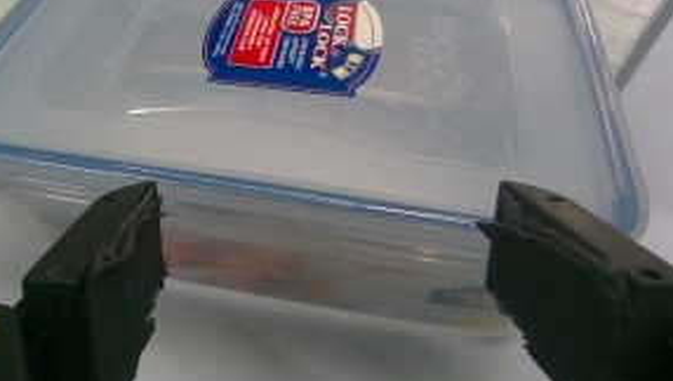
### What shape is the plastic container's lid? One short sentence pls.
The lid is rectangular with rounded corners.

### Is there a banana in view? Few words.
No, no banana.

### Camera distance of the spot at pixel (x=481, y=269)?
The spot at pixel (x=481, y=269) sits about 13.3 cm away.

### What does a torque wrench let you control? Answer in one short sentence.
It lets you control how tightly a bolt or nut is turned.

### depth from camera for the red-and-blue label @ (x=292, y=41)
The depth is 15.8 cm.

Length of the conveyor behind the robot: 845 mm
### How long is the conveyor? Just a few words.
845 mm

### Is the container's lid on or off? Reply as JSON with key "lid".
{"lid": "on"}

